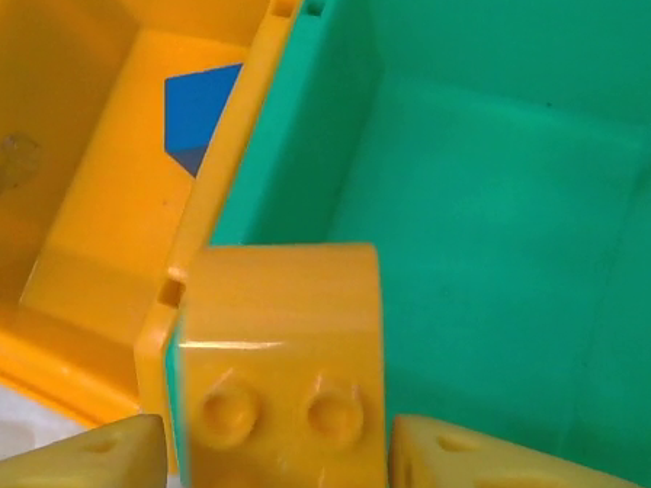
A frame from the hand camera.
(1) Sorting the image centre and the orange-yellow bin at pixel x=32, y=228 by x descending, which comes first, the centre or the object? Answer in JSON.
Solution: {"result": "the centre"}
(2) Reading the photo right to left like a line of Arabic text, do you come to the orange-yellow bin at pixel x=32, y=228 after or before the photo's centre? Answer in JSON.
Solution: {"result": "after"}
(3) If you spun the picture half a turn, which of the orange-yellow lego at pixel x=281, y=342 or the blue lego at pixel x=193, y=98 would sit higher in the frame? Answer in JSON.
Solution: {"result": "the orange-yellow lego"}
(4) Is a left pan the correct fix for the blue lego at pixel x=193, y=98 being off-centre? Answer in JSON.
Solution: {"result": "yes"}
